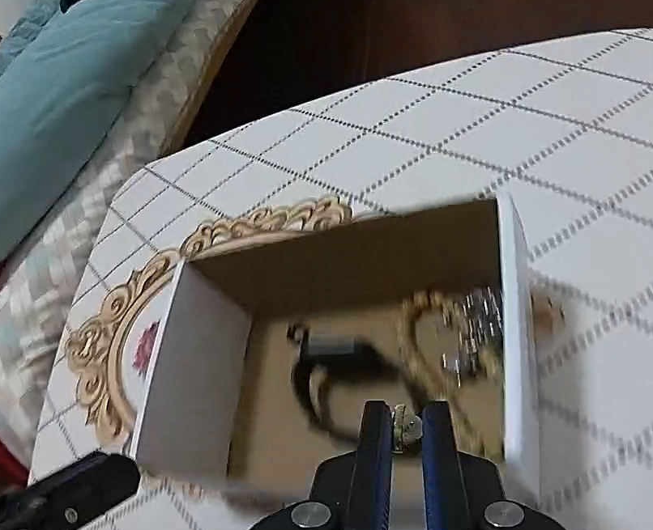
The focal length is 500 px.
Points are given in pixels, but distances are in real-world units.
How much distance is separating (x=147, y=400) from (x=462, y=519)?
0.633ft

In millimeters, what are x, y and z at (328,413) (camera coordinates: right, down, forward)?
(0, 78, 256)

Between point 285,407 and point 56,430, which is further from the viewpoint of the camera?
point 56,430

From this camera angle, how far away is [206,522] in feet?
0.848

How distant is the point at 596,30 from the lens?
0.948 metres

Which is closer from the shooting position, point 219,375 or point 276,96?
point 219,375

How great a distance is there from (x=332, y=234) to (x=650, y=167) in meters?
0.187

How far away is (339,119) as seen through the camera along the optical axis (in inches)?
15.58

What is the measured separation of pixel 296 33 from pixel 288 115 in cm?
128.9

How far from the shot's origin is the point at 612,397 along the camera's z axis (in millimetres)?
192

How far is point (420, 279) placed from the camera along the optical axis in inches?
9.91

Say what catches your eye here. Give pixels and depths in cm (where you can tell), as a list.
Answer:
- black band (340, 366)
- small ring (408, 430)
- gold chain (433, 318)
- open white cardboard box (195, 354): 26.6 cm

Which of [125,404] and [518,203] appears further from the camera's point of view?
[125,404]

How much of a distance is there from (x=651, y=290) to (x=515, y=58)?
0.221 m

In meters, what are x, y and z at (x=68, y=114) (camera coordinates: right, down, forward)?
(-0.320, -0.182, 0.532)

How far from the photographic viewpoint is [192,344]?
0.868ft

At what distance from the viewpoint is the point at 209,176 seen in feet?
1.452

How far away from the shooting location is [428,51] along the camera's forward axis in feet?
3.818
